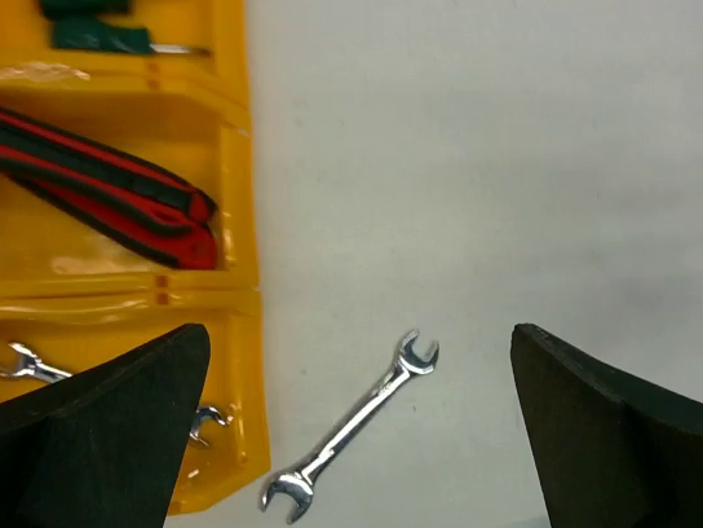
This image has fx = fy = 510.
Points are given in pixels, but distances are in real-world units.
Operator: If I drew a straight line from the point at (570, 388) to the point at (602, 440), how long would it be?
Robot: 1.6 centimetres
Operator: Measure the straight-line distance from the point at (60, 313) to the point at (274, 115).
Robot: 20.0 centimetres
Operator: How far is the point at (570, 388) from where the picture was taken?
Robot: 10.1 centimetres
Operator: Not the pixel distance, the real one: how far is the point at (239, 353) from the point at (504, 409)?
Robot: 21.9 centimetres
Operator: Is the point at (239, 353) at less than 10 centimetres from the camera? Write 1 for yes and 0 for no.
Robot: 0
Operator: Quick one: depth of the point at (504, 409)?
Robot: 39.9 centimetres
